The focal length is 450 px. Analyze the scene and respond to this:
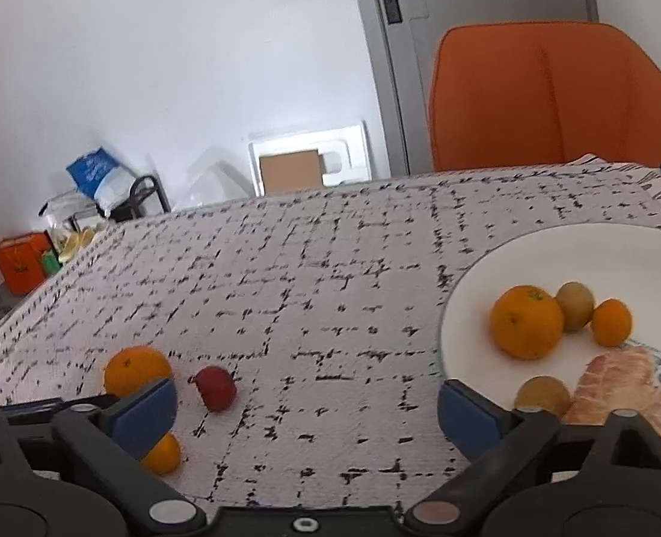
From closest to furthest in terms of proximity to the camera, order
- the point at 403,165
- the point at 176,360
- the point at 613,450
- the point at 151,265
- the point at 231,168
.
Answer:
the point at 613,450
the point at 176,360
the point at 151,265
the point at 403,165
the point at 231,168

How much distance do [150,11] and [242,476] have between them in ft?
6.094

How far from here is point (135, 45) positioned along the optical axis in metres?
1.581

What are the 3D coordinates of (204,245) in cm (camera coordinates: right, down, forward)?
(-12.7, -2.4, 44.2)

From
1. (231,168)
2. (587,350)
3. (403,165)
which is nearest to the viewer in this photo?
(587,350)

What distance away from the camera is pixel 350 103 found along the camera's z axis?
161.1cm

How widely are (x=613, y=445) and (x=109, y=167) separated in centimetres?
207.7

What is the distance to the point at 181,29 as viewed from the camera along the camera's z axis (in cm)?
153.1

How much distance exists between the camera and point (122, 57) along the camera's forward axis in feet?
5.284

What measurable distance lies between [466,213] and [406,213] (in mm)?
54

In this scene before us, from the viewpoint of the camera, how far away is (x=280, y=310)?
0.305 metres

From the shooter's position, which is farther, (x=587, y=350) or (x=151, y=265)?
(x=151, y=265)

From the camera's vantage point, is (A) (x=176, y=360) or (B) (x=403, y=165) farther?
(B) (x=403, y=165)

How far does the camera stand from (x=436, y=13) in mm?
1376

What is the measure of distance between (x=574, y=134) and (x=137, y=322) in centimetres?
70.7

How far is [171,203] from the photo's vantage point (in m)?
1.944

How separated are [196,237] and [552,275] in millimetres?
352

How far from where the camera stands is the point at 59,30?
5.098 feet

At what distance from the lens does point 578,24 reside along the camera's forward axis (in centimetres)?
62.8

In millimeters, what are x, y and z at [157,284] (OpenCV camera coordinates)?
(-156, 14, 386)

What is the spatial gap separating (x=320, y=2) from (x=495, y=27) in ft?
3.278

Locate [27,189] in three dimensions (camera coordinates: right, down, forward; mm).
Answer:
(-1622, -439, 2002)
